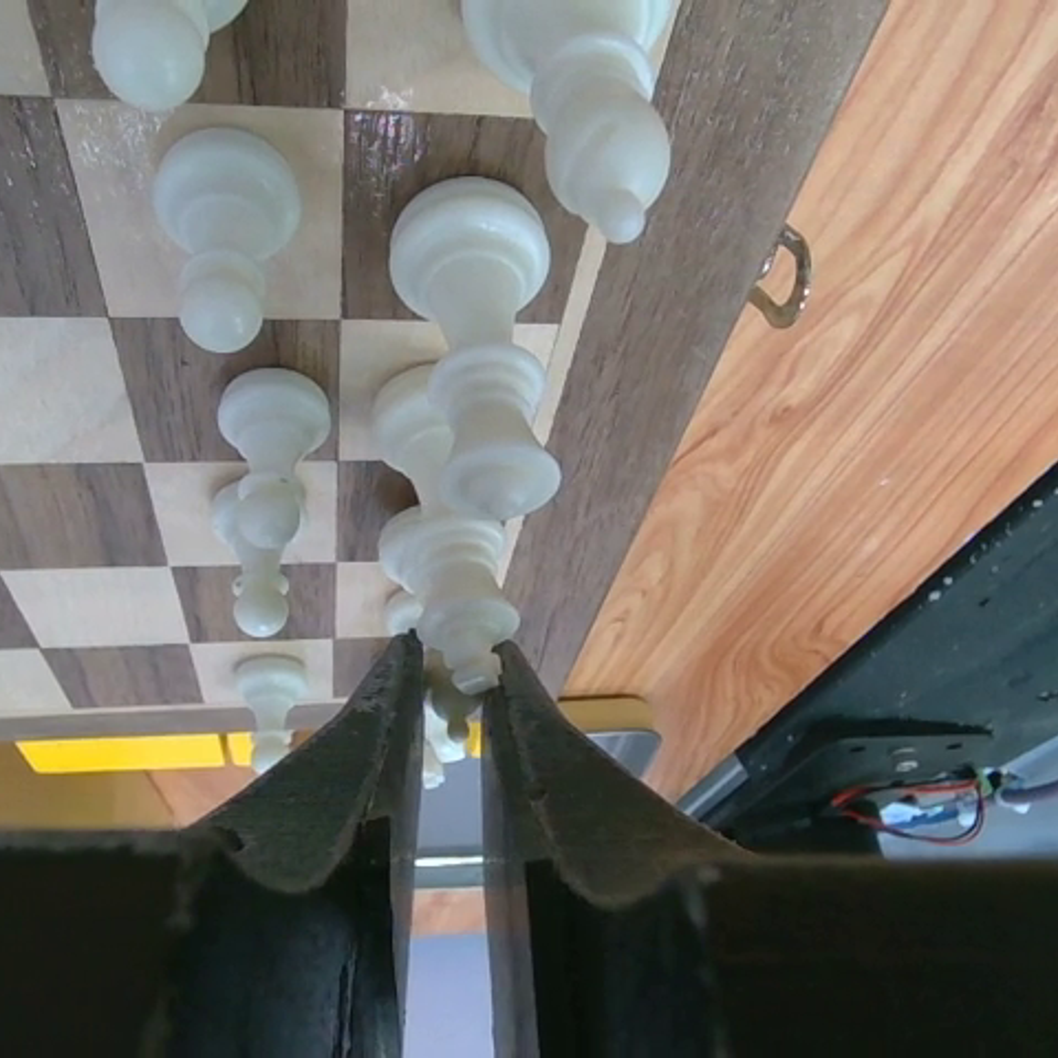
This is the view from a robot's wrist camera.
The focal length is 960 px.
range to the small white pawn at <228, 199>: 0.10 metres
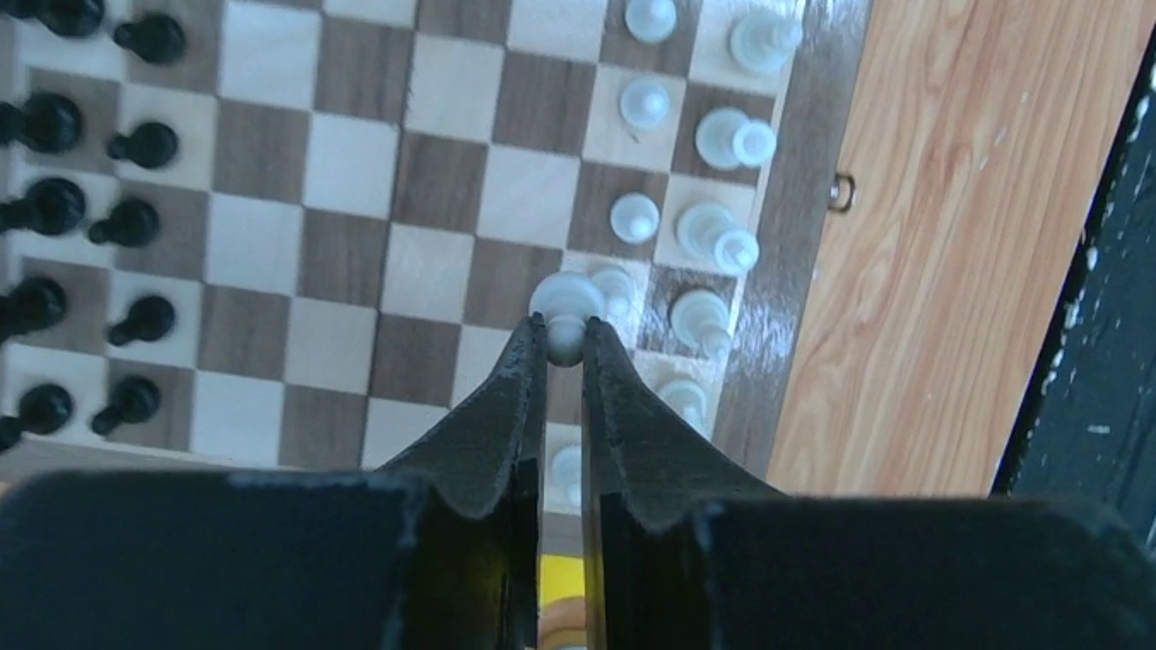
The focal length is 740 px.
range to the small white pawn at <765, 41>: 0.24 metres
